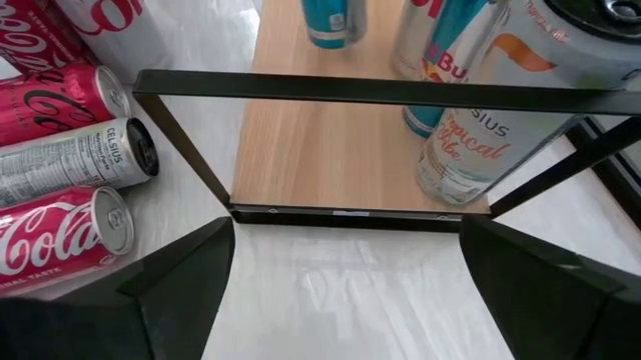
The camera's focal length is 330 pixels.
Toward the pink-and-white can at x=67, y=230, the silver can at x=101, y=154 must move in the image in this vertical direction: down.
The sideways direction that takes the gripper toward the pink-and-white can at x=67, y=230 is left.
For the silver can at x=101, y=154 to be centred across the width of the image, it must move to the right.
